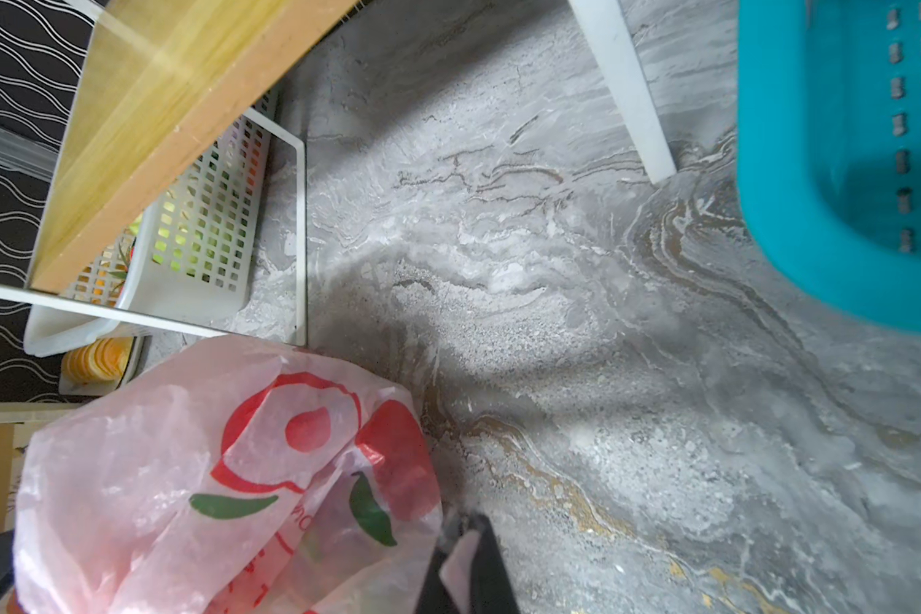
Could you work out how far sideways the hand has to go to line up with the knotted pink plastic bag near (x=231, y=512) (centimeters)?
left by 8.7
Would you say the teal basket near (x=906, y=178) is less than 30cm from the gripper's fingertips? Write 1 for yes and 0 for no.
1
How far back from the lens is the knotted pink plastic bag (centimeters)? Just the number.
15.5
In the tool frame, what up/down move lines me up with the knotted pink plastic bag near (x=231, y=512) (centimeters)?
down by 4.8
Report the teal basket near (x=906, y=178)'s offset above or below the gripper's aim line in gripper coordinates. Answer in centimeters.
up by 5.8
